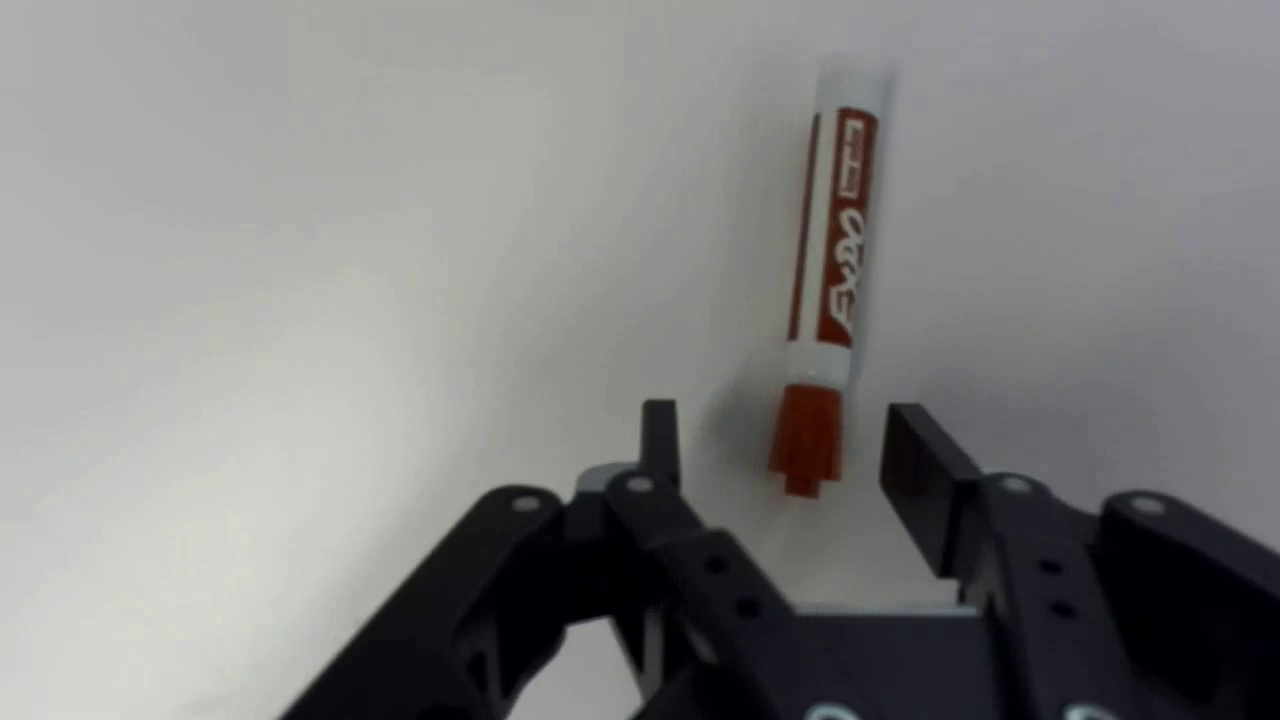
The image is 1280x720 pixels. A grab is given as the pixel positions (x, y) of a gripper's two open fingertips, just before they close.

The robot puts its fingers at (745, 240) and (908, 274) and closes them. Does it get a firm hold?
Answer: Yes

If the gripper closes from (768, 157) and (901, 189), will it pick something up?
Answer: Yes

